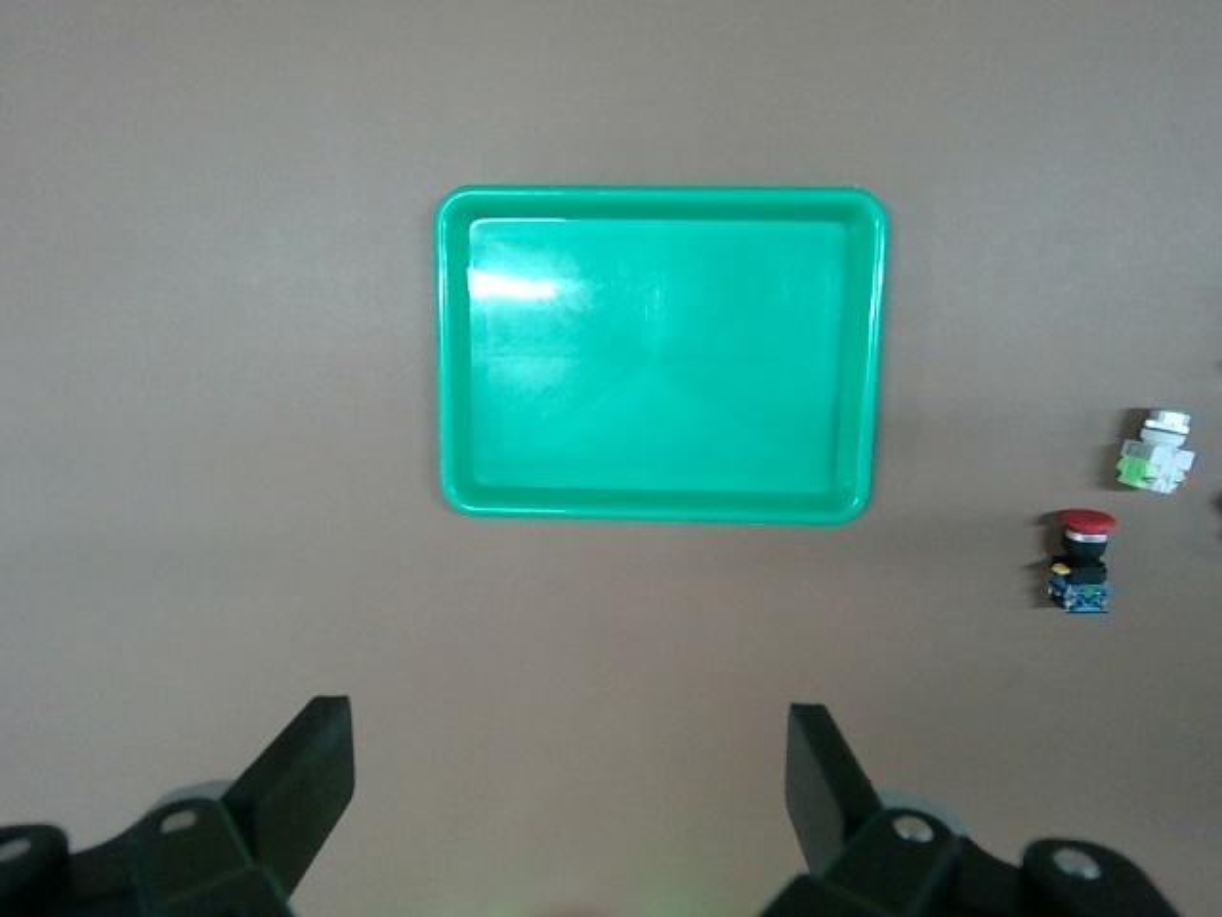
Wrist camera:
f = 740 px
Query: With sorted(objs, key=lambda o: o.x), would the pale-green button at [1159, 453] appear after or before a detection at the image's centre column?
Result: after
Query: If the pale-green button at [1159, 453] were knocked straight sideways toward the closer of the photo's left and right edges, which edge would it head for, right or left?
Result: right
